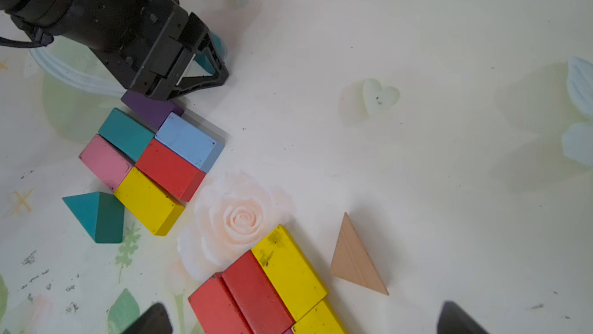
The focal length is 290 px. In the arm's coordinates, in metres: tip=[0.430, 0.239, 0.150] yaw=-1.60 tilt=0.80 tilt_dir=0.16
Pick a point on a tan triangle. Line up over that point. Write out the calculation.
Tan triangle: pixel (351, 266)
Going straight down, the gripper lands at: (338, 280)
Offset right in the picture ≈ 0.012 m
Offset up in the picture ≈ 0.010 m
Picture right, in the arm's axes = (cos(yaw), sin(yaw)) = (cos(-1.60), sin(-1.60)) = (-0.029, -1.000)
Picture up, in the arm's axes = (-sin(yaw), cos(yaw)) = (1.000, -0.029)
Move = offset right · picture right + offset up · picture up = 0.012 · (-0.029, -1.000) + 0.010 · (1.000, -0.029) = (0.010, -0.012) m
New position = tip + move = (0.430, 0.239) + (0.010, -0.012) = (0.440, 0.227) m
Distance to move = √(0.010² + (-0.012)²) = 0.016 m
Lined up to begin with (within 0.02 m)? 0.016 < 0.02, so yes
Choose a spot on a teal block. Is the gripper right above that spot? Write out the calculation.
Teal block: pixel (95, 209)
Going straight down, the gripper lands at: (338, 280)
Offset right in the picture ≈ -0.203 m
Offset up in the picture ≈ 0.051 m
Picture right, in the arm's axes = (cos(yaw), sin(yaw)) = (cos(-1.60), sin(-1.60)) = (-0.029, -1.000)
Picture up, in the arm's axes = (-sin(yaw), cos(yaw)) = (1.000, -0.029)
Move = offset right · picture right + offset up · picture up = -0.203 · (-0.029, -1.000) + 0.051 · (1.000, -0.029) = (0.057, 0.202) m
New position = tip + move = (0.430, 0.239) + (0.057, 0.202) = (0.487, 0.441) m
Distance to move = √(0.057² + 0.202²) = 0.210 m
Lined up (within 0.02 m)? 0.210 ≥ 0.02, so no
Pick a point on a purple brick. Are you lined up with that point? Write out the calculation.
Purple brick: pixel (153, 110)
Going straight down, the gripper lands at: (338, 280)
Offset right in the picture ≈ -0.171 m
Offset up in the picture ≈ 0.139 m
Picture right, in the arm's axes = (cos(yaw), sin(yaw)) = (cos(-1.60), sin(-1.60)) = (-0.029, -1.000)
Picture up, in the arm's axes = (-sin(yaw), cos(yaw)) = (1.000, -0.029)
Move = offset right · picture right + offset up · picture up = -0.171 · (-0.029, -1.000) + 0.139 · (1.000, -0.029) = (0.144, 0.167) m
New position = tip + move = (0.430, 0.239) + (0.144, 0.167) = (0.574, 0.406) m
Distance to move = √(0.144² + 0.167²) = 0.221 m
Lined up (within 0.02 m)? 0.221 ≥ 0.02, so no
